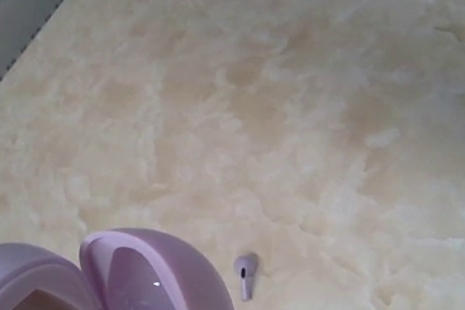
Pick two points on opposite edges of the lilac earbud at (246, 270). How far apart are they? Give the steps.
Actual size ≈ 3.4 cm
Edges: (246, 254), (246, 300)
Size in the image = 300 − 254 = 46 px
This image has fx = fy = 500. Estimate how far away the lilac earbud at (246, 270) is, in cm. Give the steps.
Depth = focal length × actual size ÷ size in the image = 500 × 3.4 ÷ 46 = 37.0 cm
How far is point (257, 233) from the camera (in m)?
0.39
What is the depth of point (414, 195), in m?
0.35
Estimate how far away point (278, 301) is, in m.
0.36
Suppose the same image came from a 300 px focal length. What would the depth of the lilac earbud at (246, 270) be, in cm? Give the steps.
Depth = focal length × actual size ÷ size in the image = 300 × 3.4 ÷ 46 = 22.2 cm
